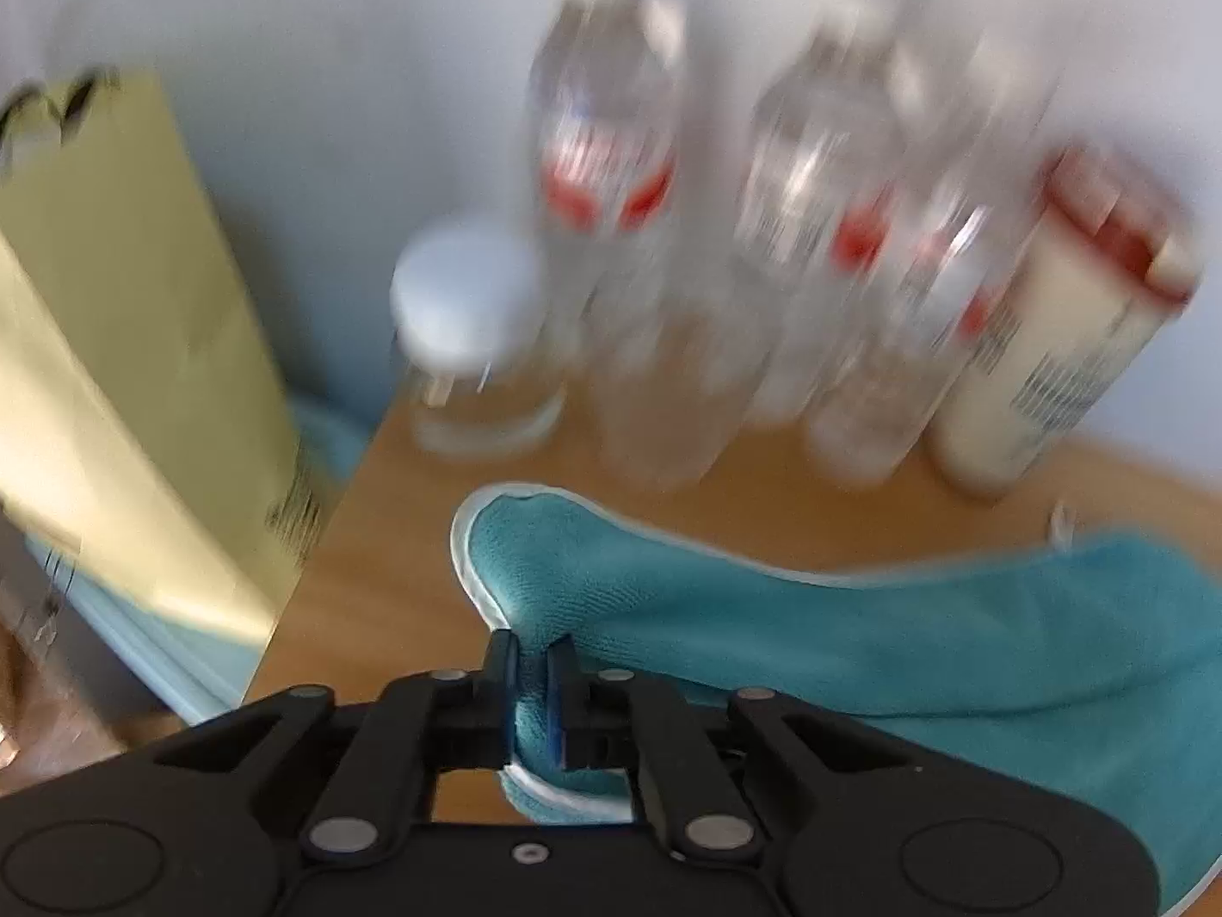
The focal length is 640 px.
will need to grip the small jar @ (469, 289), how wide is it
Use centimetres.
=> roughly 6 cm
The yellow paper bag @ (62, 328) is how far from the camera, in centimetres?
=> It's 17 cm away.
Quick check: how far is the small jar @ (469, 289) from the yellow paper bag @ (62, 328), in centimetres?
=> Around 15 cm.
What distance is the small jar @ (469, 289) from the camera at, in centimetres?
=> Roughly 23 cm from the viewpoint.
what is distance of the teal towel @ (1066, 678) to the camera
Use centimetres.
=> About 21 cm from the camera.
